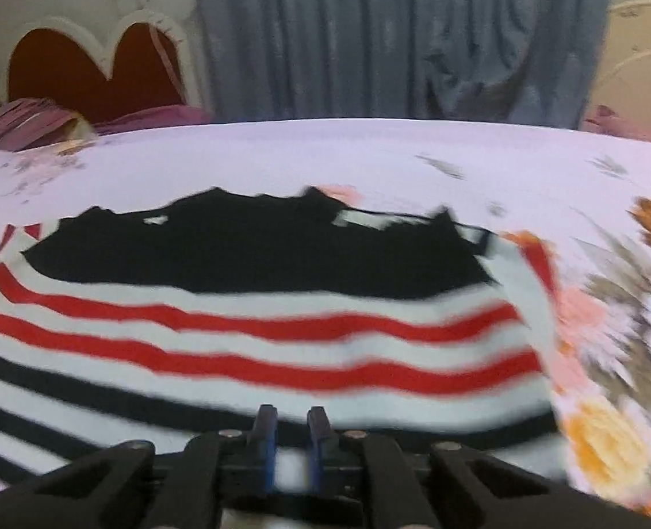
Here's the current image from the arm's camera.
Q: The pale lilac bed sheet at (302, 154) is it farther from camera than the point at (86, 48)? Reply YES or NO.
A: NO
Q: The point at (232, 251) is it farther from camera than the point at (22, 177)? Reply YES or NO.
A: NO
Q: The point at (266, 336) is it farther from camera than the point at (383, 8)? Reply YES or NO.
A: NO
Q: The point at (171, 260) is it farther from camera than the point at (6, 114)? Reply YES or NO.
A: NO
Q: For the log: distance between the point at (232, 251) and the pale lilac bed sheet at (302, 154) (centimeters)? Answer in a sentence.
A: The distance from the point at (232, 251) to the pale lilac bed sheet at (302, 154) is 18.2 cm.
